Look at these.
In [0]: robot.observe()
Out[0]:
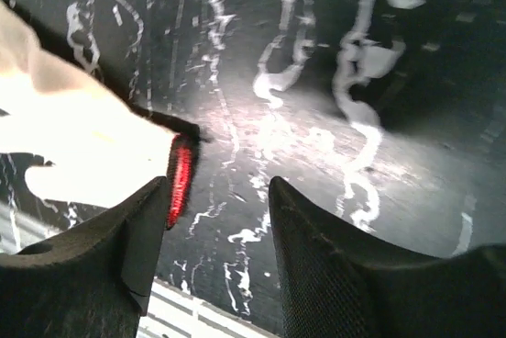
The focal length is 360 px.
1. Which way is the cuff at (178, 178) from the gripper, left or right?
Horizontally, the cuff at (178, 178) is offset from the gripper to the left.
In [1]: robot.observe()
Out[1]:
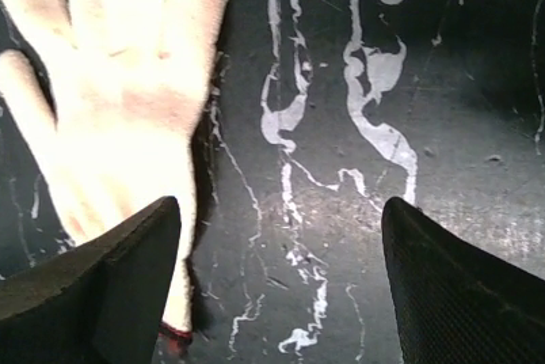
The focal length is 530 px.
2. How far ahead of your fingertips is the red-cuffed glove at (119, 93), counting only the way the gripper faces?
The axial distance from the jaws to the red-cuffed glove at (119, 93) is 0.089 metres.
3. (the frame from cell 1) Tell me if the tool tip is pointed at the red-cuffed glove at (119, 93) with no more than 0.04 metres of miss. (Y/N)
N
